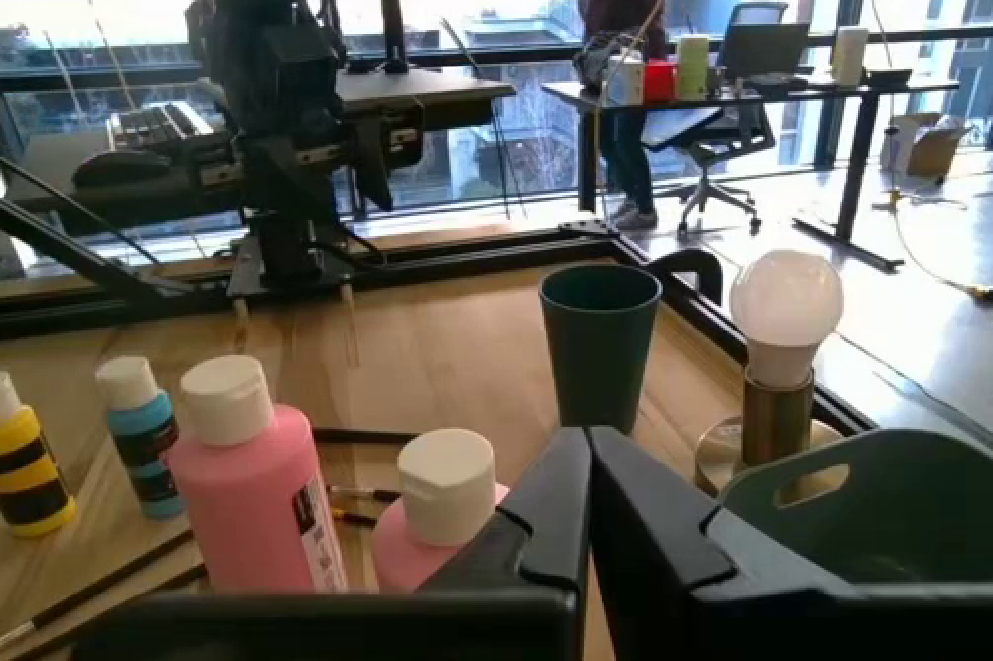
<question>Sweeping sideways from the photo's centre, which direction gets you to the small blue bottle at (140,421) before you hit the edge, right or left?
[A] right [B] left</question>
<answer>B</answer>
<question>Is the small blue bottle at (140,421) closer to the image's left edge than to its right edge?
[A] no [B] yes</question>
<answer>B</answer>
